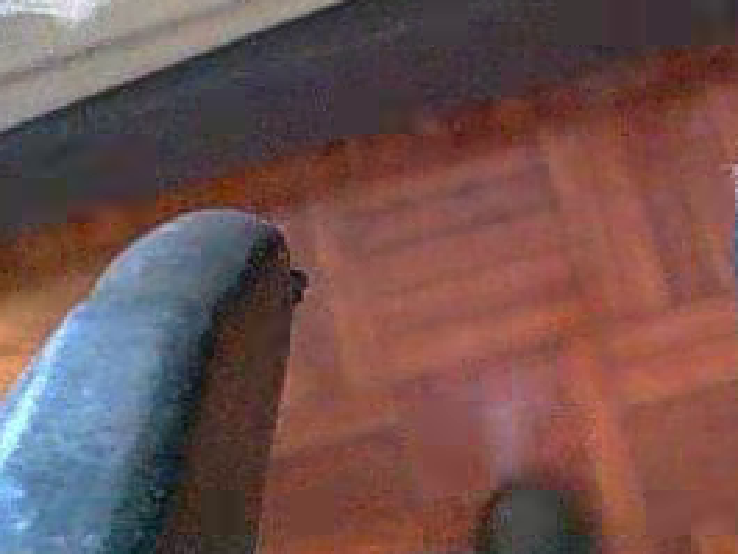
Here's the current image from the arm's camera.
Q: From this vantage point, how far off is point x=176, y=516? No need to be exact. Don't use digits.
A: Three inches
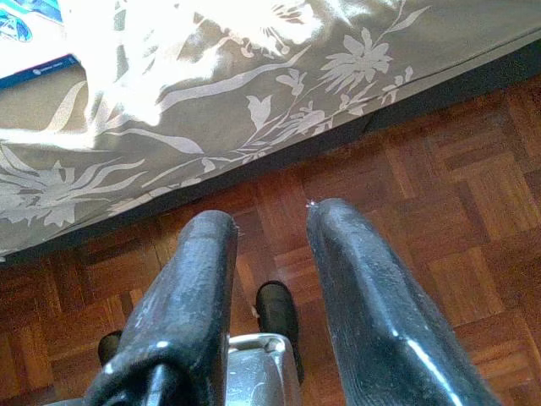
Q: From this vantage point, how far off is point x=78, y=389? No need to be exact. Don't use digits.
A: Thirty inches
